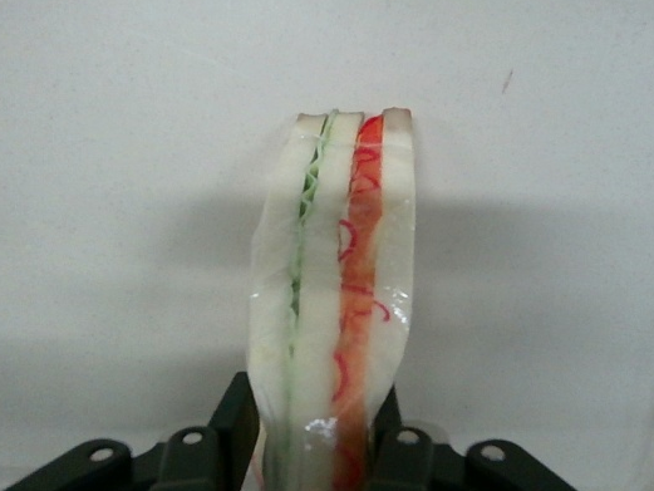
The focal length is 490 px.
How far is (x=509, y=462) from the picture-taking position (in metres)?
0.103

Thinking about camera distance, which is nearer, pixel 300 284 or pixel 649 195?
pixel 300 284

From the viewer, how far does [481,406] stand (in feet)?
0.746

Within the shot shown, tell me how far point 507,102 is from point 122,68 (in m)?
0.153

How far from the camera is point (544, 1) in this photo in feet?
0.618

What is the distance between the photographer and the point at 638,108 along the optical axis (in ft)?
0.654

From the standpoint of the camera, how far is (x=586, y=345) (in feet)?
0.733

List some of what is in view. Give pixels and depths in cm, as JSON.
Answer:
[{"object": "tray", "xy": [600, 248], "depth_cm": 21.3}, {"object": "sandwich", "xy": [335, 310], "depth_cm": 13.6}]

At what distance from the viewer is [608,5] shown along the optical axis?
0.622 feet

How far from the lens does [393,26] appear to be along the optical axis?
0.189 m

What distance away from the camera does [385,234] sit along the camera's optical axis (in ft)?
0.464

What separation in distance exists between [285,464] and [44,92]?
163 millimetres

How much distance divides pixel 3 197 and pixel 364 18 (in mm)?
159

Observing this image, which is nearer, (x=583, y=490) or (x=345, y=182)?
(x=345, y=182)

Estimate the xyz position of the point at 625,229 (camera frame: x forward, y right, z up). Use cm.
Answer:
(21.1, 13.5, 0.7)

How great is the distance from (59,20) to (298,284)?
138mm

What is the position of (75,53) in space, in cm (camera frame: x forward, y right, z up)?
(18.7, -9.4, 7.2)

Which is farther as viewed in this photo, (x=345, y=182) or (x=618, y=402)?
(x=618, y=402)
